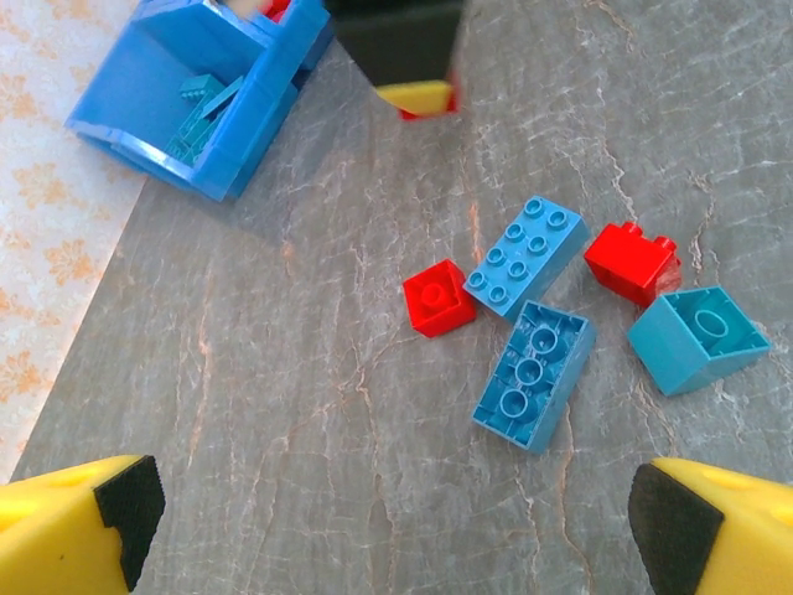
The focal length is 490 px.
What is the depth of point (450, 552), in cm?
23.5
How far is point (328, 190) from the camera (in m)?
0.400
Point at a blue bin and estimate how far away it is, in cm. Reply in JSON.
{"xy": [130, 110], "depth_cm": 56.9}
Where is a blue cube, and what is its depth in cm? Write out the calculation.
Location: (543, 238)
Edges: (489, 307), (566, 210)
Size in the image = √((566 - 489)² + (307 - 210)²) = 124 px
True size ≈ 6.1 cm
Depth = focal length · true size / size in the image = 490 · 6.1 / 124 = 24.1 cm
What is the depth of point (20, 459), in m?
0.546
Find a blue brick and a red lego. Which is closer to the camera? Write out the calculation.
Blue brick: at (692, 337), depth ≈ 18.2 cm
Red lego: at (637, 267), depth ≈ 20.4 cm
Compare the depths: 18.2 < 20.4
Closer to the camera: blue brick
